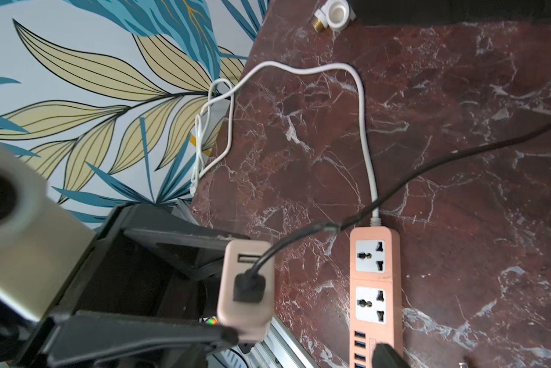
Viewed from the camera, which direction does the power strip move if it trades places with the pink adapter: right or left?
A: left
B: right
A: left
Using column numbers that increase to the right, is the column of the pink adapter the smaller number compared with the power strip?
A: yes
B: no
A: yes
